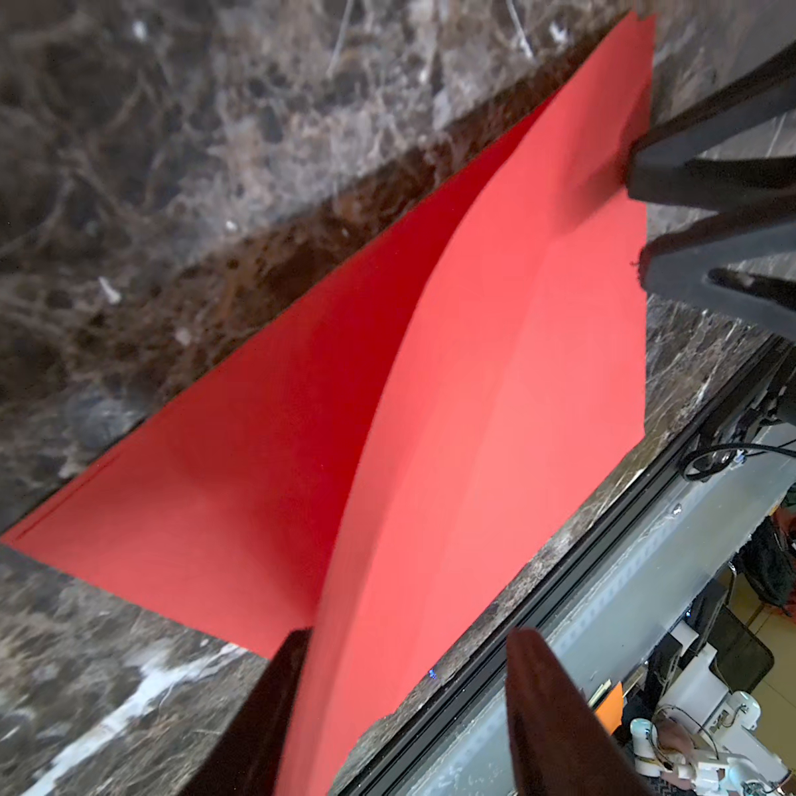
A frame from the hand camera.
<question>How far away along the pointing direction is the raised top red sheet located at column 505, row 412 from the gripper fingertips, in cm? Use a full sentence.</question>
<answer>To be level with the raised top red sheet located at column 505, row 412, the gripper must still advance 8.4 cm.</answer>
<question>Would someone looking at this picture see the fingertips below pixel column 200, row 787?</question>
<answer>No.</answer>
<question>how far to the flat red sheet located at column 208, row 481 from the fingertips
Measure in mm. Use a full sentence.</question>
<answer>The distance separating the flat red sheet located at column 208, row 481 from the fingertips is 58 mm.</answer>
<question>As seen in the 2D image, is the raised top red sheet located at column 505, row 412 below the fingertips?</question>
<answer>No.</answer>
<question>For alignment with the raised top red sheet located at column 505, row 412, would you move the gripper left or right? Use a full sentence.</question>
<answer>The lateral correction needed for the raised top red sheet located at column 505, row 412 is to the right.</answer>
